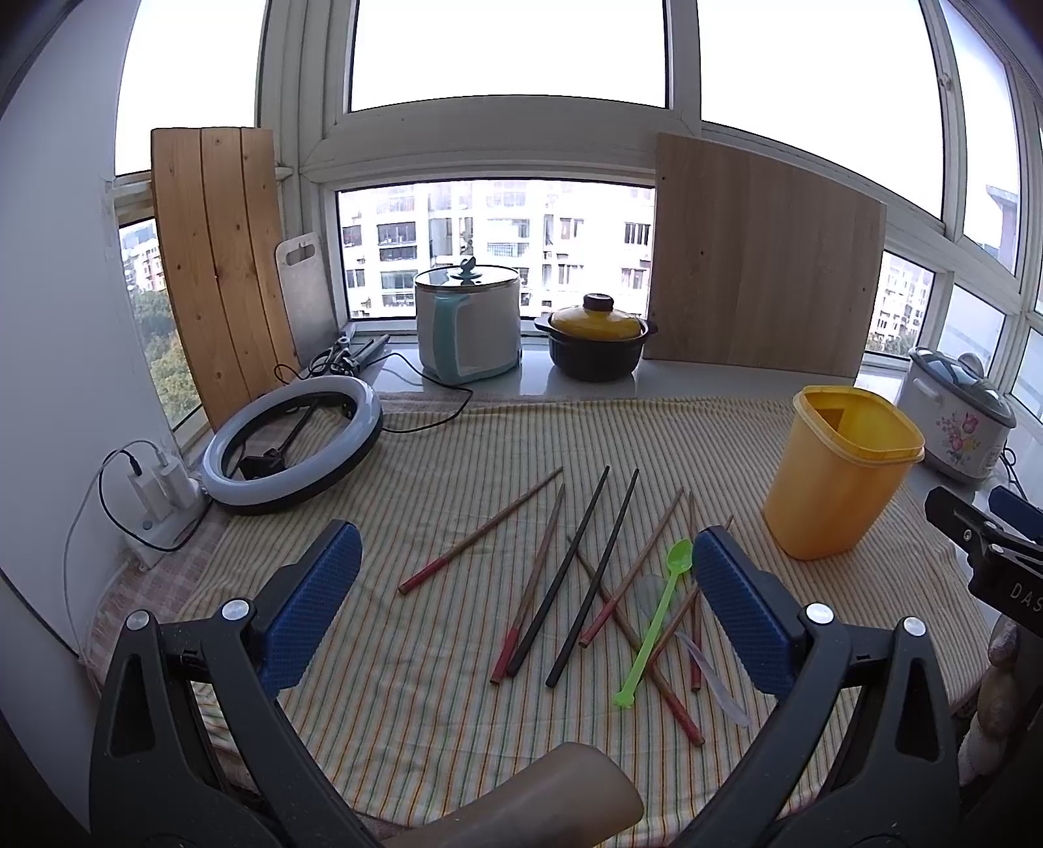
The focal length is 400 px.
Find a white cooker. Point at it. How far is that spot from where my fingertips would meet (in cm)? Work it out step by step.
Where the fingertips would meet: at (522, 516), depth: about 13.1 cm
White cooker: at (470, 327), depth: about 55.3 cm
Forward = object depth - fingertip depth = 55.3 - 13.1 = 42.2 cm
Right of the fingertips: about -7.3 cm
Down from the fingertips: about -15.3 cm
Straight-line distance = sqrt(forward^2 + right^2 + down^2) = sqrt(42.2^2 + (-7.3)^2 + (-15.3)^2) = 45.5 cm
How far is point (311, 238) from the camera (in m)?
0.631
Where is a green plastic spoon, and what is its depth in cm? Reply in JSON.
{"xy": [656, 620], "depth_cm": 26.4}
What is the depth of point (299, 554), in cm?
31.1
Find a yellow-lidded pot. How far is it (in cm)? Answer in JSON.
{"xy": [598, 331], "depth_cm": 58.0}
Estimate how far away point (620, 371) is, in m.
0.616
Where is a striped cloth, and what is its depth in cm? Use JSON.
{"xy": [424, 705], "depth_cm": 21.1}
